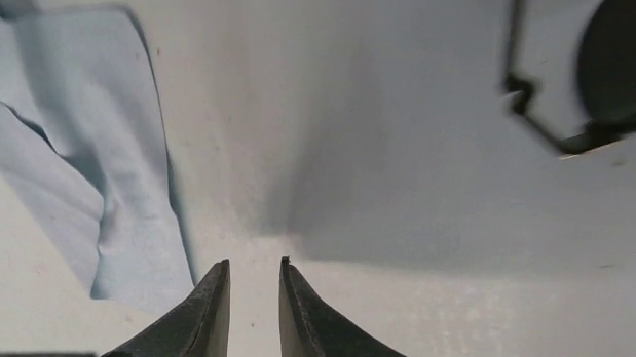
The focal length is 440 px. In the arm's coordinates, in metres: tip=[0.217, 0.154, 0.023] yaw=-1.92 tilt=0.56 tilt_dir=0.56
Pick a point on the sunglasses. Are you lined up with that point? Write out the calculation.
Sunglasses: at (610, 73)
Spot straight below the gripper: (271, 250)
Gap right in the image ≈ 0.072 m
Gap up in the image ≈ 0.076 m
Image right, in the arm's axes = (cos(yaw), sin(yaw)) = (cos(-1.92), sin(-1.92)) = (-0.342, -0.940)
Image up, in the arm's axes = (-sin(yaw), cos(yaw)) = (0.940, -0.342)
Move = gap right * image right + gap up * image up = 0.072 * (-0.342, -0.940) + 0.076 * (0.940, -0.342) = (0.047, -0.094) m
Target = tip + move = (0.217, 0.154) + (0.047, -0.094) = (0.264, 0.060) m
Distance to move = sqrt(0.047^2 + (-0.094)^2) = 0.105 m
Lined up (within 0.02 m)? 0.105 >= 0.02, so no
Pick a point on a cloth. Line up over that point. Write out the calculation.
Cloth: at (66, 152)
Spot straight below the gripper: (271, 250)
Gap right in the image ≈ -0.092 m
Gap up in the image ≈ 0.022 m
Image right, in the arm's axes = (cos(yaw), sin(yaw)) = (cos(-1.92), sin(-1.92)) = (-0.342, -0.940)
Image up, in the arm's axes = (-sin(yaw), cos(yaw)) = (0.940, -0.342)
Move = gap right * image right + gap up * image up = -0.092 * (-0.342, -0.940) + 0.022 * (0.940, -0.342) = (0.052, 0.079) m
Target = tip + move = (0.217, 0.154) + (0.052, 0.079) = (0.269, 0.233) m
Distance to move = sqrt(0.052^2 + 0.079^2) = 0.095 m
Lined up before the move (within 0.02 m)? 0.095 >= 0.02, so no
